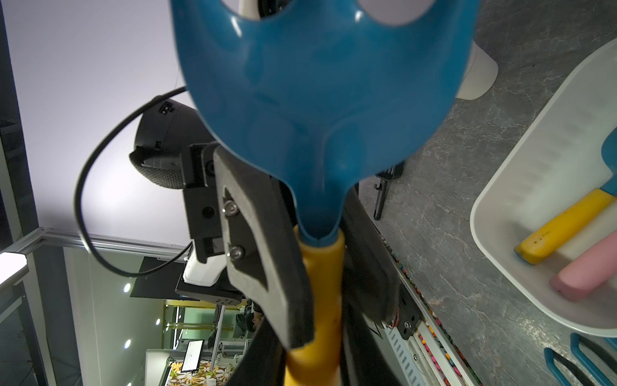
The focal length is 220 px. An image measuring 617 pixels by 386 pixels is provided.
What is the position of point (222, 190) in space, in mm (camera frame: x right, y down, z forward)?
(-41, 1, 101)

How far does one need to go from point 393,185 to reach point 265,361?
1.881ft

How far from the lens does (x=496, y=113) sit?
358mm

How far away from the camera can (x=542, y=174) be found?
0.890 ft

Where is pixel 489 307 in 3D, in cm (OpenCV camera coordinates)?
(26.2, 16.4, 31.5)

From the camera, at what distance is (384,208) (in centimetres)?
60.1

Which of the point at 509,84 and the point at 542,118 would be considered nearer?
the point at 542,118

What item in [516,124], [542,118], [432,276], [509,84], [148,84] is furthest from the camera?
[148,84]

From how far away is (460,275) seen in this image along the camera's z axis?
365 mm

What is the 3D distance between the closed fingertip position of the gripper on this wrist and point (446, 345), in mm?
408

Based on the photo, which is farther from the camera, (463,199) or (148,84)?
(148,84)

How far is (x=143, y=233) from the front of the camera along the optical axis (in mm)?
705

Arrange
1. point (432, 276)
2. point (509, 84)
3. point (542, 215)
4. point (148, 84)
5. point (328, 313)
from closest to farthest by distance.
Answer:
point (328, 313) → point (542, 215) → point (509, 84) → point (432, 276) → point (148, 84)

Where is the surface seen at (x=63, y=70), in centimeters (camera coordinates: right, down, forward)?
(-58.4, -25.7, 51.0)

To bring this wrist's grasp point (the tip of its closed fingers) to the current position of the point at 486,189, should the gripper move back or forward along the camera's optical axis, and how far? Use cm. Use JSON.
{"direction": "forward", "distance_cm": 19.0}

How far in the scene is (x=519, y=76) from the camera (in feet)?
1.097

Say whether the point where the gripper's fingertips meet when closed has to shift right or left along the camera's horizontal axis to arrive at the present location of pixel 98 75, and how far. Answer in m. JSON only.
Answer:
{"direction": "left", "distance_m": 0.515}

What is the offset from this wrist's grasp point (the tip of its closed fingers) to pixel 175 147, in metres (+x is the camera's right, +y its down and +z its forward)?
(-0.100, -0.078, 0.064)

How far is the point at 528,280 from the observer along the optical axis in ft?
0.796

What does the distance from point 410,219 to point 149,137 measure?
50.0 centimetres

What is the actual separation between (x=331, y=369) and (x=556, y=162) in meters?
0.359

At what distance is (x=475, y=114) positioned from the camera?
0.394 m

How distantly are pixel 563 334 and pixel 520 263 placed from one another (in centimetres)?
7.7

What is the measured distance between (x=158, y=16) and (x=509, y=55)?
2.325 ft

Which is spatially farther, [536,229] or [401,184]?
[401,184]

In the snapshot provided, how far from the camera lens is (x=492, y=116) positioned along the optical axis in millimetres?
363

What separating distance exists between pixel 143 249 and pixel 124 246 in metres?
0.056
